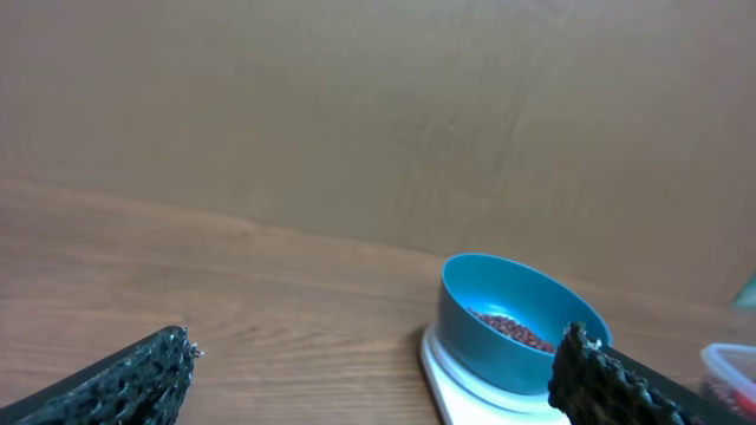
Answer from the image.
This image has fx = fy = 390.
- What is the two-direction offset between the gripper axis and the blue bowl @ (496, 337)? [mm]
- Aligning the claw with the blue bowl @ (496, 337) in gripper coordinates takes 97 millimetres to the right and 158 millimetres down.
